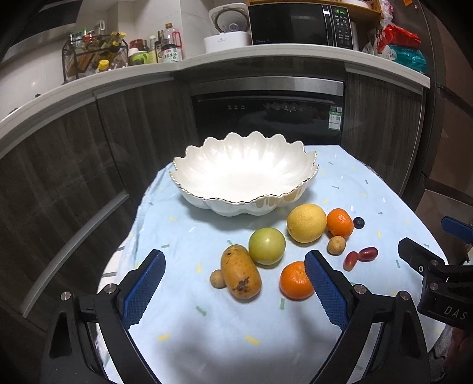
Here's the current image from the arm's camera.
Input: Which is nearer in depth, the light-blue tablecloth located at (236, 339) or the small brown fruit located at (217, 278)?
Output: The light-blue tablecloth
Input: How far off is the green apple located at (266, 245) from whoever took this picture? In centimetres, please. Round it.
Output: Roughly 20 cm
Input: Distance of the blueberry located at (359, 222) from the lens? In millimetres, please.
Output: Roughly 243 mm
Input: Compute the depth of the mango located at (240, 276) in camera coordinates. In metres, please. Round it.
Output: Roughly 0.17 m
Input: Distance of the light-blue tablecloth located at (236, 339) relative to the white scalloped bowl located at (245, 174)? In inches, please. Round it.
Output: Roughly 13 in
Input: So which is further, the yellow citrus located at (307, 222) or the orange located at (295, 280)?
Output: The yellow citrus
